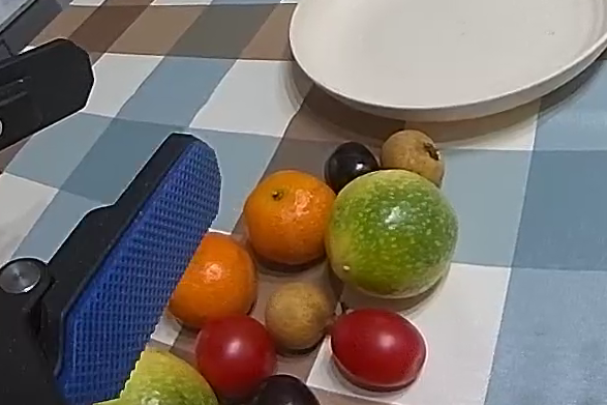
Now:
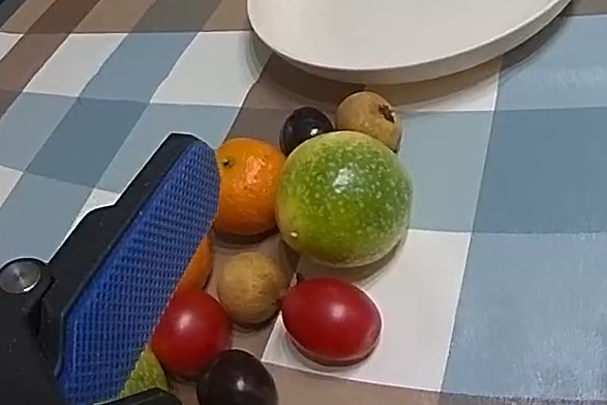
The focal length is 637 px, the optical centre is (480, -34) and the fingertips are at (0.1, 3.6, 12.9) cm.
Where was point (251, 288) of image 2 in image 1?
[300, 316]
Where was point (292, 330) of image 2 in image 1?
[339, 357]
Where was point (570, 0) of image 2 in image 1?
out of view
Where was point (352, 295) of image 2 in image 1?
[398, 325]
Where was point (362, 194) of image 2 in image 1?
[413, 231]
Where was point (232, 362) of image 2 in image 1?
[279, 386]
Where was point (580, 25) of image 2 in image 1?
out of view
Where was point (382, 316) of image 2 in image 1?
[426, 345]
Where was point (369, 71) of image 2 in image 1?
[412, 109]
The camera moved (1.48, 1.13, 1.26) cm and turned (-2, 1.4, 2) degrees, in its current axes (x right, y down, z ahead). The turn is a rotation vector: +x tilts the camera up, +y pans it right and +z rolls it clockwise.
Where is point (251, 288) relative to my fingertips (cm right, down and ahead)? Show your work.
In image 1: (300, 316)
Lens distortion: too large to triangulate
Estimated depth: about 20.9 cm
Right of the camera: about -8.7 cm
Down from the camera: about 12.2 cm
From the fingertips = (right, down, depth) - fingertips = (-8.7, 12.2, 20.9) - (0.1, 3.6, 12.9) = (-8.8, 8.6, 8.0) cm
Would closing now pinch that exact spot? no
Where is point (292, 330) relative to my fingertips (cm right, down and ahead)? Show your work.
In image 1: (339, 357)
Lens distortion: too large to triangulate
Estimated depth: about 19.2 cm
Right of the camera: about -6.7 cm
Down from the camera: about 12.9 cm
From the fingertips = (right, down, depth) - fingertips = (-6.7, 12.9, 19.2) - (0.1, 3.6, 12.9) = (-6.8, 9.3, 6.3) cm
Would closing now pinch that exact spot? no
